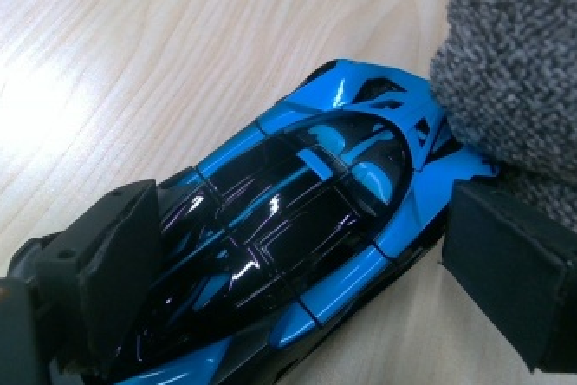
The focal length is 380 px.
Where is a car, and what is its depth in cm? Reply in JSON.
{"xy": [304, 215], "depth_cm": 9.5}
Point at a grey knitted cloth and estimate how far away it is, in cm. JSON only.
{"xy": [532, 66], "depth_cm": 8.7}
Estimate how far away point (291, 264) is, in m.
0.09
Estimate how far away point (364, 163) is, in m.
0.11
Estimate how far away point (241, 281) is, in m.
0.09
